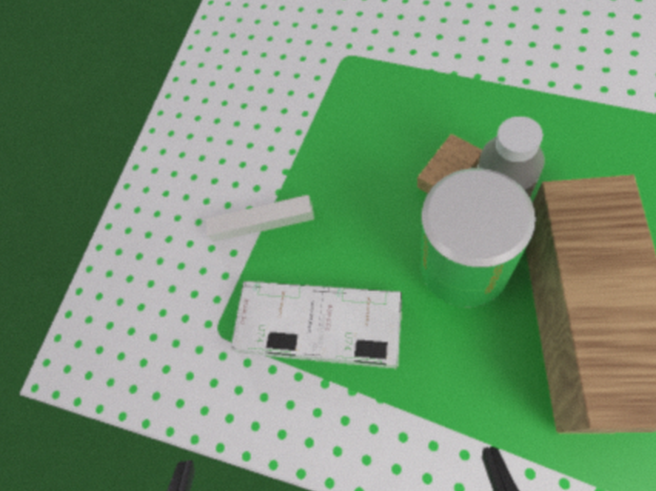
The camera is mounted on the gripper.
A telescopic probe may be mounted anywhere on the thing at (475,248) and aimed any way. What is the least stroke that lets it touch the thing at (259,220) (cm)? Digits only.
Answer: 10.8
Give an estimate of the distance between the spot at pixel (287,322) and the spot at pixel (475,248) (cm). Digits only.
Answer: 17.5
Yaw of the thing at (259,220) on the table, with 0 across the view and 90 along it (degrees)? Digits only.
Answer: 10
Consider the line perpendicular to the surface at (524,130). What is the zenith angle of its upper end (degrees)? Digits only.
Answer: 0
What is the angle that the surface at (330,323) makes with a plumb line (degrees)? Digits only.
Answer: 90
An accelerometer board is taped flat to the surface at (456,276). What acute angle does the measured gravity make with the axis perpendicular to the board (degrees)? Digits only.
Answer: 90
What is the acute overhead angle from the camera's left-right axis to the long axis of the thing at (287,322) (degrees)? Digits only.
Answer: 7
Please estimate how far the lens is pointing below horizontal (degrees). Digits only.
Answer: 66
